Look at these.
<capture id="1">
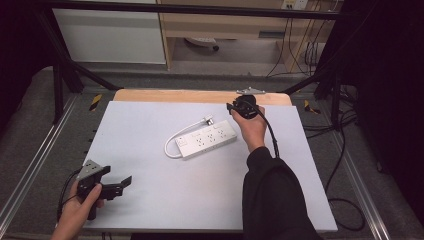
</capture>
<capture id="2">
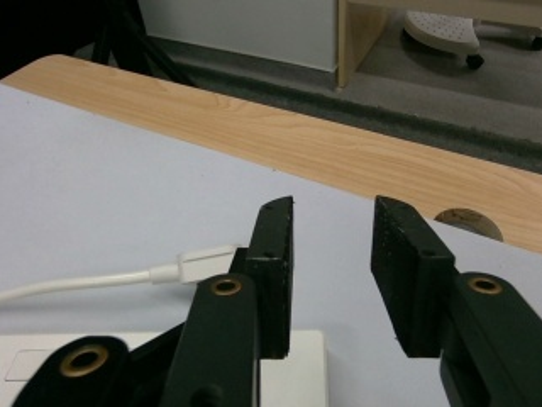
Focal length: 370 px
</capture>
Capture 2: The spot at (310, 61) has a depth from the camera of 57.7 inches.
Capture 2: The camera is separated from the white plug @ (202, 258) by 7.9 inches.
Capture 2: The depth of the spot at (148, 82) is 17.5 inches.
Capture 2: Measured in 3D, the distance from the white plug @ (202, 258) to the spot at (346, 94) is 54.1 inches.
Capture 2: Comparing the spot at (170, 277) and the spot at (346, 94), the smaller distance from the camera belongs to the spot at (170, 277).
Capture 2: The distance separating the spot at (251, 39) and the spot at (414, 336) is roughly 64.1 inches.
